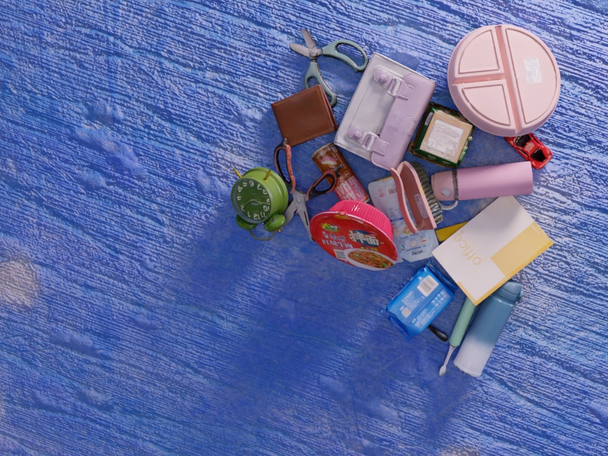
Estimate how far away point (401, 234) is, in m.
1.204
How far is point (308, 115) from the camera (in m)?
1.188
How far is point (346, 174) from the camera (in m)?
1.181
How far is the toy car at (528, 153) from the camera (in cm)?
117.6
